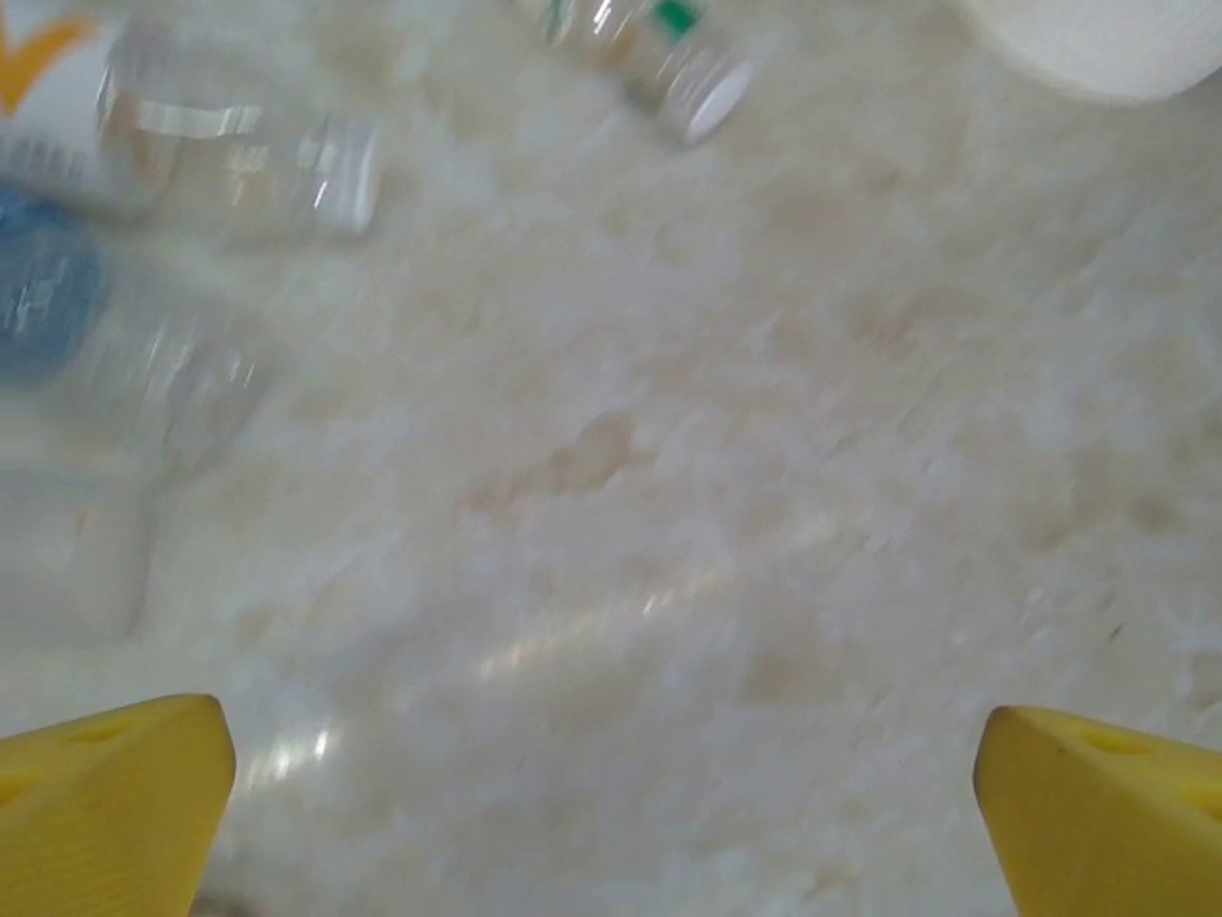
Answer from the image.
Report the longest visible dimension of the white cap located at (346, 201). Answer in metres. Tell me briefly.
About 0.042 m, I think.
the white cap located at (346, 201), width
Answer in metres. Tell me briefly.
Around 0.021 m across.
What depth does the camera see the white cap located at (346, 201) at, in metres? Tell me briefly.
Maybe 0.287 m.
